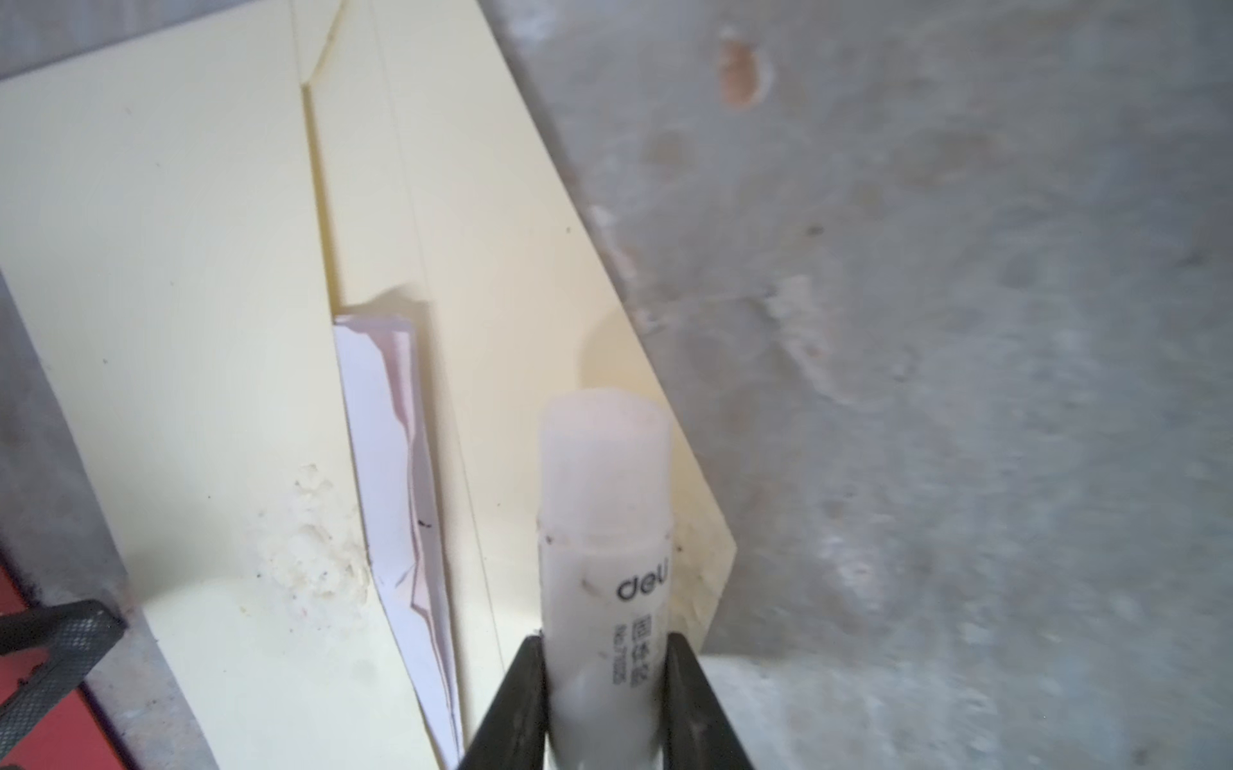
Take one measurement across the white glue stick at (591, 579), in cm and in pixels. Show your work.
Actual size ~ 2.3 cm
Edge pixels: (539, 579), (671, 579)
Size in pixels = 671 - 539 = 132 px
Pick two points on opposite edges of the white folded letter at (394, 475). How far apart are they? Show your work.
Actual size ~ 10.8 cm
Edge pixels: (372, 318), (432, 739)
Size in pixels = sqrt((432 - 372)**2 + (739 - 318)**2) = 425 px
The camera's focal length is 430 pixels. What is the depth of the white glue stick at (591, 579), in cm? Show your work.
Depth = focal length * actual size / size in pixels = 430 * 2.3 / 132 = 7.5 cm
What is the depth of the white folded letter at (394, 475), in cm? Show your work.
Depth = focal length * actual size / size in pixels = 430 * 10.8 / 425 = 10.9 cm
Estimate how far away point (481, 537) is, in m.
0.104
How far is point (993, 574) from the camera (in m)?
0.083
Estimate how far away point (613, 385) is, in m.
0.089
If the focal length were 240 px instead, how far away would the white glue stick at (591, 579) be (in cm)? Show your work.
Depth = focal length * actual size / size in pixels = 240 * 2.3 / 132 = 4.2 cm
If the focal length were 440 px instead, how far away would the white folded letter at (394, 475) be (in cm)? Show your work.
Depth = focal length * actual size / size in pixels = 440 * 10.8 / 425 = 11.2 cm
